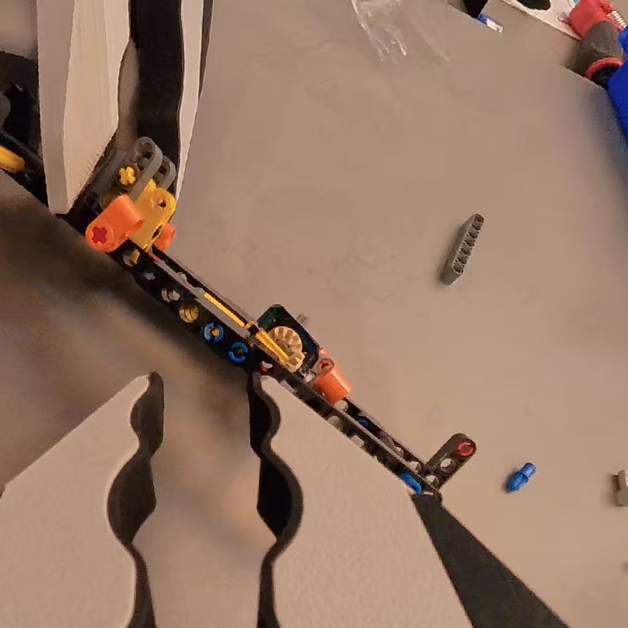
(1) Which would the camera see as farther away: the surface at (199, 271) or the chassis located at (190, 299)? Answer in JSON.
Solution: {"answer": "surface at (199, 271)"}
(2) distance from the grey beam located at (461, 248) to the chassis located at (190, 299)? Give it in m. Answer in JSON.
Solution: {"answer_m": 0.182}
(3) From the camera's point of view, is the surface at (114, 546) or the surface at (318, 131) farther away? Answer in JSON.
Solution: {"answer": "surface at (318, 131)"}
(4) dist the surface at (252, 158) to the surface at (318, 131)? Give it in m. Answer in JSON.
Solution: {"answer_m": 0.054}
